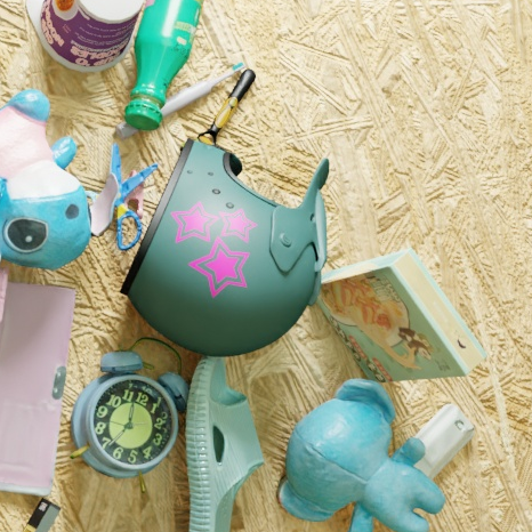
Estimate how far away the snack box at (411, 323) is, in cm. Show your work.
Endpoints: (353, 263), (436, 377)
True size ≈ 15.9 cm
Apparent size = √((436 - 353)² + (377 - 263)²) = 141 px
Focal length ≈ 1050 px
Depth = focal length × true size / apparent size = 1050 × 15.9 / 141 = 118.4 cm
